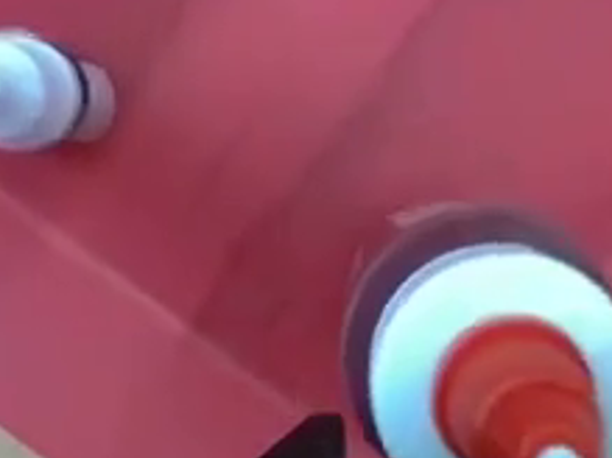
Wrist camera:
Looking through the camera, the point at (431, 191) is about 18.4 centimeters away.
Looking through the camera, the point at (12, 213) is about 18.3 centimeters away.
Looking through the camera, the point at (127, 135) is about 18.2 centimeters away.
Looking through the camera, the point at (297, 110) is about 18.2 centimeters away.
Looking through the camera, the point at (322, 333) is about 18.6 centimeters away.
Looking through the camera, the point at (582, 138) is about 18.3 centimeters away.
